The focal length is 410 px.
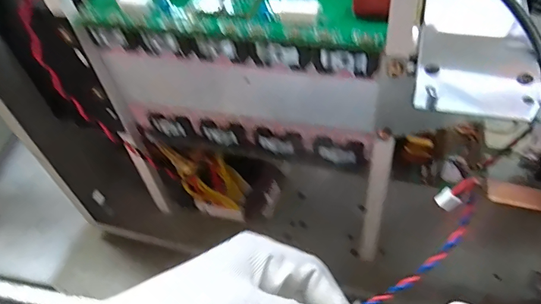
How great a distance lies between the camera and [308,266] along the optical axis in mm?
242

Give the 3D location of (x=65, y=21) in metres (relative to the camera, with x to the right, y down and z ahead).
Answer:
(-0.139, -0.089, 0.275)

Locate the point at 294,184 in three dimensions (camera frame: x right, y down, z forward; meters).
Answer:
(0.027, 0.036, 0.453)

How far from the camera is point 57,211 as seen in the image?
18.53 inches

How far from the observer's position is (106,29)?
272mm

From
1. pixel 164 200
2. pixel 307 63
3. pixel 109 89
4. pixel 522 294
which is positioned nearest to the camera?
pixel 307 63

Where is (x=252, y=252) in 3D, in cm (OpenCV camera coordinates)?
(-1.0, 5.8, 23.9)

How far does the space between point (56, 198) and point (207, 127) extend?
26.8cm

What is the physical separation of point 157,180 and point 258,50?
211mm

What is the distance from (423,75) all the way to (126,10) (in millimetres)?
189

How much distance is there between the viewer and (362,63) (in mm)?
234

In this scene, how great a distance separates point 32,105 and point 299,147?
243mm

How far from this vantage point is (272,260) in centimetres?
23.9

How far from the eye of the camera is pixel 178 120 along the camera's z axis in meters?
0.331

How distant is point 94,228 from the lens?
0.458 metres

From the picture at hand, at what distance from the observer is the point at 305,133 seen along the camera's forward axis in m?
0.300

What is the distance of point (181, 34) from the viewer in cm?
26.5

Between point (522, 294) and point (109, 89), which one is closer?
point (109, 89)

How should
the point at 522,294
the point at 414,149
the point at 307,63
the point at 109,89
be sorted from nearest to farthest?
the point at 307,63 → the point at 414,149 → the point at 109,89 → the point at 522,294

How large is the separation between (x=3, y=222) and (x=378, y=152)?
1.492 ft

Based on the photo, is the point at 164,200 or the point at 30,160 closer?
the point at 164,200

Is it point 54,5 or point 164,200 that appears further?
point 164,200

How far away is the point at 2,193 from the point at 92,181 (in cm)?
15.5
